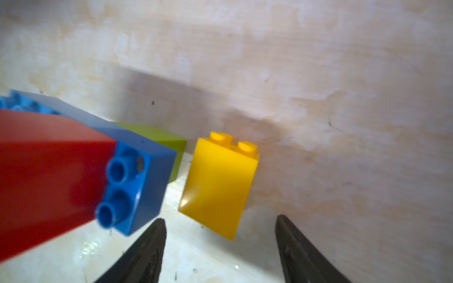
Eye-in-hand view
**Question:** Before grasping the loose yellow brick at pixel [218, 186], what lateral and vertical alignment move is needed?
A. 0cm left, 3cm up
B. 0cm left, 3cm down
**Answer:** A.

